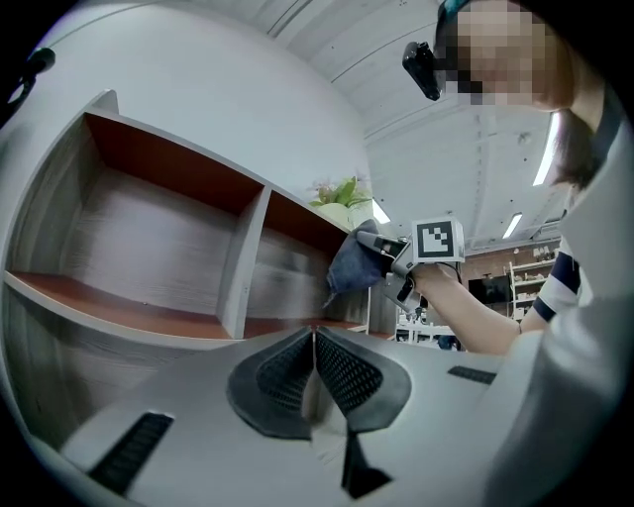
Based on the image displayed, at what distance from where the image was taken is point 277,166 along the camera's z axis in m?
0.382

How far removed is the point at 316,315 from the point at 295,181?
39.8 centimetres

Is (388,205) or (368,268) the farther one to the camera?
(388,205)

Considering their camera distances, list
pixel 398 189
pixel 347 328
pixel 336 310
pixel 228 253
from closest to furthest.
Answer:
pixel 228 253, pixel 347 328, pixel 336 310, pixel 398 189

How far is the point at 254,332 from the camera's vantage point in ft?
0.614

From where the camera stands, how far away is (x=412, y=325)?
2.105 meters

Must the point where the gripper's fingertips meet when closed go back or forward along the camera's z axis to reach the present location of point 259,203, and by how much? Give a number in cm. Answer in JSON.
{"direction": "forward", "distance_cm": 8.5}

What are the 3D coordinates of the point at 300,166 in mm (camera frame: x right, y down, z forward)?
(-47, -284, 446)

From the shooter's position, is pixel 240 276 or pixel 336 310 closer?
pixel 240 276

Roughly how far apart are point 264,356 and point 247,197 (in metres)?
0.235

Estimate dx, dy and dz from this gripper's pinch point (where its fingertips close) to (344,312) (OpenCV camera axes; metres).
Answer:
(0.074, 0.111, 0.289)

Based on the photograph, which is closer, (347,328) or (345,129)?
(347,328)

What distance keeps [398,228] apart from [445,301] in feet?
11.748

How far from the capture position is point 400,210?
2.619 m

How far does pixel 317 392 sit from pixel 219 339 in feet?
1.203

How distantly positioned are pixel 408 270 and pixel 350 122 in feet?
4.092

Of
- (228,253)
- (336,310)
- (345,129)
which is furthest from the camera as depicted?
(345,129)

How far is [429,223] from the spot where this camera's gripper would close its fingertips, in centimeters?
20.6

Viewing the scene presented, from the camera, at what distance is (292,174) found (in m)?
0.416

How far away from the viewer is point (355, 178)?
357mm

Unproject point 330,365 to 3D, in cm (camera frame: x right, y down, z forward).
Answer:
(1.0, 7.4, 8.5)

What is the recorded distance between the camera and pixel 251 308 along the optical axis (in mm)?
288

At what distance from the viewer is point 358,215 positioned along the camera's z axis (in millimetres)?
667

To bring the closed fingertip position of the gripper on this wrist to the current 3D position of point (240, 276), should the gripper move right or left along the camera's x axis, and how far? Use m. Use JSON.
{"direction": "left", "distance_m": 0.101}

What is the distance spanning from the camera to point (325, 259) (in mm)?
468

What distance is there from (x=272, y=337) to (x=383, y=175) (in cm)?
243.7

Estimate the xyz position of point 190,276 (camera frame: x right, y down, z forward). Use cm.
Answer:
(-21.8, 4.0, 21.7)
